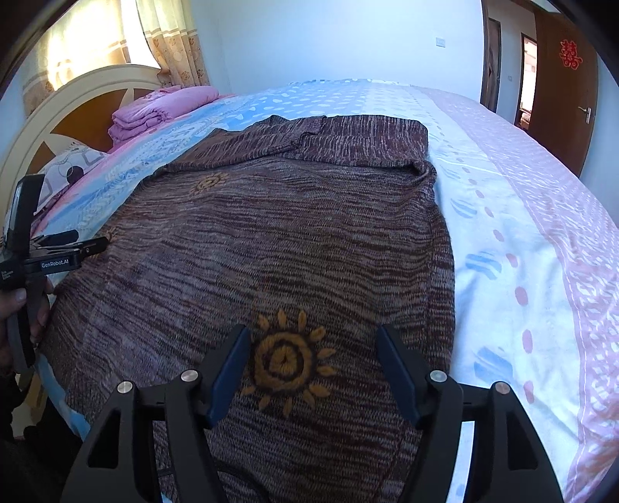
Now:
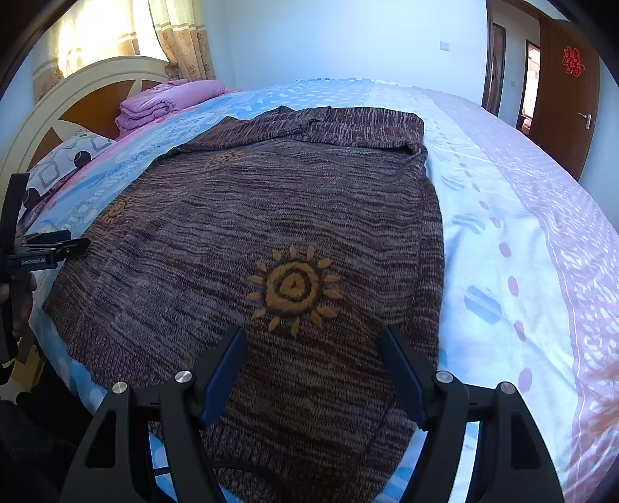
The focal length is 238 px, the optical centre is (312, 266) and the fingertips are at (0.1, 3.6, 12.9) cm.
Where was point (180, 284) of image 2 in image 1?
[164, 351]
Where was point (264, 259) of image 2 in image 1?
[251, 328]
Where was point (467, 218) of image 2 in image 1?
[482, 259]
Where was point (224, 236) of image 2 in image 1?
[206, 293]
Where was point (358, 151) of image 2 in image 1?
[357, 171]
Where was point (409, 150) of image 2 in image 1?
[415, 170]
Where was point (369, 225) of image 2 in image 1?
[371, 279]
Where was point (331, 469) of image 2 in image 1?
out of view
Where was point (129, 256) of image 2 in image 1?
[113, 308]
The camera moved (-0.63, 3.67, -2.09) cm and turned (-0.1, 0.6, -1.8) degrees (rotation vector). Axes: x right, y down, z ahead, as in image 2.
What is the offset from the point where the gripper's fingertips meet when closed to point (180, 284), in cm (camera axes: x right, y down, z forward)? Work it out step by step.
Match in image 1: (164, 351)
Lens distortion: too large to triangulate
Depth by eye ≈ 14.0 cm
Right of the camera ≈ -8.7 cm
Down from the camera ≈ 1.2 cm
From the fingertips = (right, down, depth) − fingertips = (-8.7, 1.2, 14.0) − (0.1, 3.6, 12.9) = (-8.8, -2.4, 1.1) cm
Between the fingers? no
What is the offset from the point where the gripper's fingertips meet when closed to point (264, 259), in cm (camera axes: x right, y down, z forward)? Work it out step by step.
Match in image 1: (251, 328)
Lens distortion: small
Without the rotation = (251, 328) rotated by (0.1, -0.6, 1.8) degrees = (246, 326)
Disparity in y = 326 − 259 = 67 px
Pixels from centre = 326 − 266 = 60 px
Depth = (focal length × move down − pixels from centre × move ahead) / disparity = (238 × 3.67 − 60 × (-2.09)) / 67 = (873.46 − (-125.4)) / 67 = 998.86 / 67 = 14.9 cm
Right of the camera = (x − centre x) × depth / focal length = (264 − 312) × 14.9 / 238 = -3.0 cm
Down from the camera = (y − centre y) × depth / focal length = (259 − 266) × 14.9 / 238 = -0.4 cm
From the fingertips = (right, down, depth) − fingertips = (-3.0, -0.4, 14.9) − (0.1, 3.6, 12.9) = (-3.1, -4.0, 2.0) cm
Between the fingers? no
